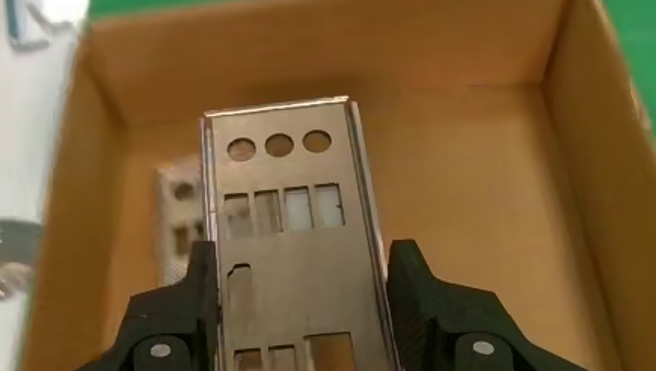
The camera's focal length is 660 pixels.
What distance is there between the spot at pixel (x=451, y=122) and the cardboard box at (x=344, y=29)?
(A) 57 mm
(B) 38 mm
A
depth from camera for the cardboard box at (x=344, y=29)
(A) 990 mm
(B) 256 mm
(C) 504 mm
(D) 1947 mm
B
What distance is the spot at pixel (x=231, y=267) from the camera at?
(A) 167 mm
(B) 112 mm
A
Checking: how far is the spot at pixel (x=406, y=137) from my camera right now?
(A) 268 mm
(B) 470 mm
A
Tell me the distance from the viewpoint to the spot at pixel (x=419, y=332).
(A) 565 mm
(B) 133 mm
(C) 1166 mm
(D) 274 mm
B
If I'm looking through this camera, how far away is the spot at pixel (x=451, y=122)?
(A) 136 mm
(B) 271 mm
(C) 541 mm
B
